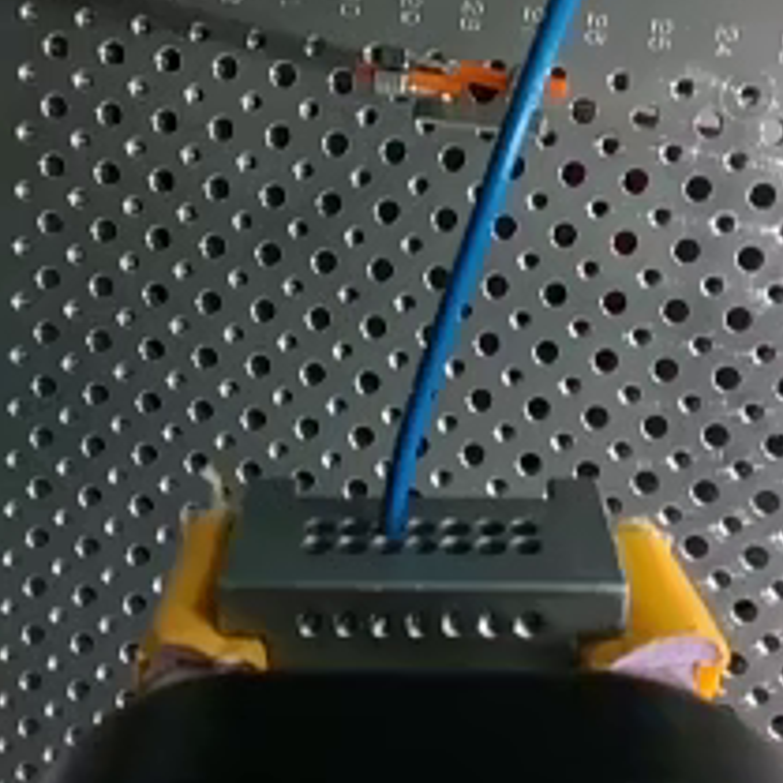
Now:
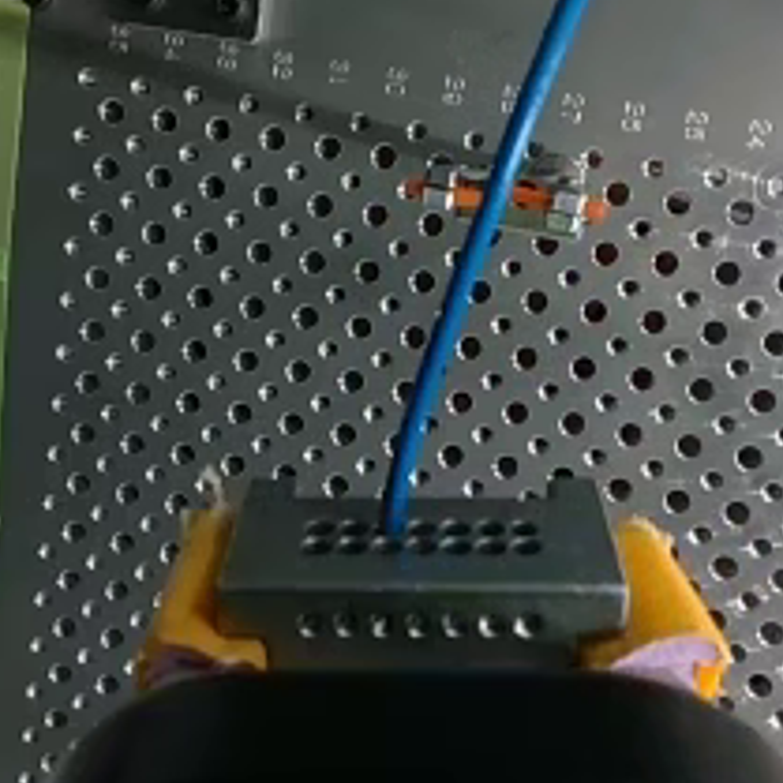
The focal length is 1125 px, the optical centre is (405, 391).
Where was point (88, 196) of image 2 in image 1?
[36, 137]
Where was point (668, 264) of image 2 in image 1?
[638, 181]
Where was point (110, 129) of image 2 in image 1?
[56, 65]
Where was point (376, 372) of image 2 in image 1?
[343, 308]
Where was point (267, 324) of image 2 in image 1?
[229, 262]
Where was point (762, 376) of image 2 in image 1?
[737, 293]
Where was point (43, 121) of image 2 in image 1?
out of view
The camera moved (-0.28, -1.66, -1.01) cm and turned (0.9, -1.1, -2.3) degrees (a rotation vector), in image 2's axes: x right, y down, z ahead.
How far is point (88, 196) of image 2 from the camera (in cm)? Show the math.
Same point in image 1: (36, 137)
Lens distortion: small
Corrected for the turn = (36, 137) rotated by (-0.9, 1.1, 2.3) degrees = (71, 143)
Disparity in y = 143 - 196 = -53 px
Pixels from centre = 143 - 391 = -248 px
Depth = (focal length · move down - pixels from centre · move ahead) / disparity = (1125 · (-1.66) - (-248) · (-1.01)) / (-53) = (-1867.5 - 250.48) / (-53) = -2117.98 / (-53) = 40.0 cm
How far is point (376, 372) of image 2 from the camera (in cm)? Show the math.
Same point in image 1: (343, 308)
Lens distortion: small
Corrected for the turn = (343, 308) rotated by (-0.9, 1.1, 2.3) degrees = (368, 324)
Disparity in y = 324 - 372 = -48 px
Pixels from centre = 324 - 391 = -67 px
Depth = (focal length · move down - pixels from centre · move ahead) / disparity = (1125 · (-1.66) - (-67) · (-1.01)) / (-48) = (-1867.5 - 67.67) / (-48) = -1935.17 / (-48) = 40.3 cm
